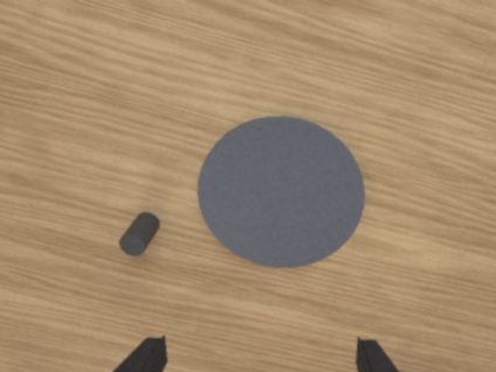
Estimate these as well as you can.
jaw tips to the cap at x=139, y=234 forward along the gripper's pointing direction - 4.0in
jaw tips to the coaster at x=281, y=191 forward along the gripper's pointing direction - 4.5in
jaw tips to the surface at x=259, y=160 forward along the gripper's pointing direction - 4.4in
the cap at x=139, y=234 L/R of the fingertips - Left
